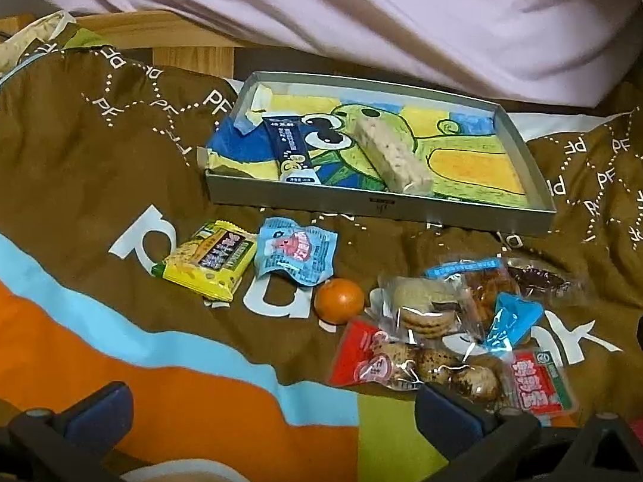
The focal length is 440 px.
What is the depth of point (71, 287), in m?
0.250
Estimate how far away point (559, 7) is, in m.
0.501
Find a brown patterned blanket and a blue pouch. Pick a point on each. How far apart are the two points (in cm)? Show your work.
Brown patterned blanket: pixel (49, 174), depth ≈ 31.6 cm
Blue pouch: pixel (296, 249), depth ≈ 34.8 cm
Offset across the image ≈ 20.7 cm
Depth offset = 34.8 - 31.6 = 3.2 cm
Distance = √(offset across the image² + depth offset²) = √(20.7² + 3.2²) = 20.9 cm
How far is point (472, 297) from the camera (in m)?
0.310
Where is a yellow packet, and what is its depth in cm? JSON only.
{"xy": [208, 260], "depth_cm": 31.6}
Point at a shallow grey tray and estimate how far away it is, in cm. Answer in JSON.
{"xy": [375, 209], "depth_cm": 40.4}
